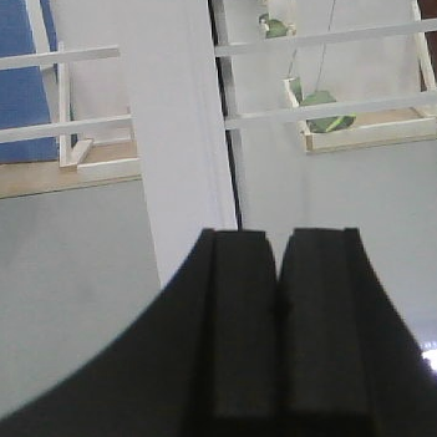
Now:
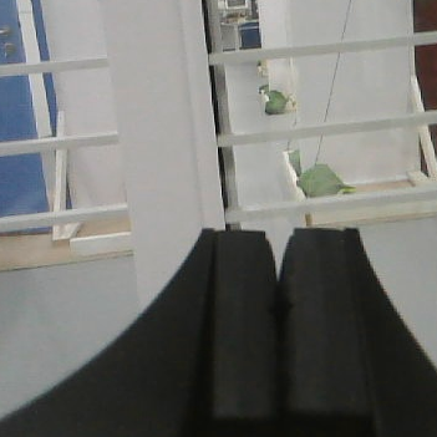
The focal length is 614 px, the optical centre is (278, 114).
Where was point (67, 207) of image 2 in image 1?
[72, 132]
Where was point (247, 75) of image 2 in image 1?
[246, 5]
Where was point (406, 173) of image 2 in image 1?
[405, 100]
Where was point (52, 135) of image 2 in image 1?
[55, 64]
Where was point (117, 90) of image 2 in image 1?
[116, 16]
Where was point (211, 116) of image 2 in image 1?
[210, 41]
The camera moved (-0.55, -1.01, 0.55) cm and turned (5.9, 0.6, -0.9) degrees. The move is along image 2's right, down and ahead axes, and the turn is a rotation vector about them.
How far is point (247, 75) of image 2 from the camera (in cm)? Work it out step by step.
Match in image 1: (246, 5)
Lens distortion: small
Corrected for the turn = (246, 5) rotated by (-5.9, -0.6, 0.9) degrees = (241, 69)
Disparity in x = 241 - 247 = -6 px, too small to triangulate
Depth ≈ 49.8 cm
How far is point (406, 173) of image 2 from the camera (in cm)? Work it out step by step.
Match in image 1: (405, 100)
Lens distortion: small
Corrected for the turn = (405, 100) rotated by (-5.9, -0.6, 0.9) degrees = (398, 165)
Disparity in x = 398 - 406 = -8 px, too small to triangulate
Depth ≈ 51.7 cm
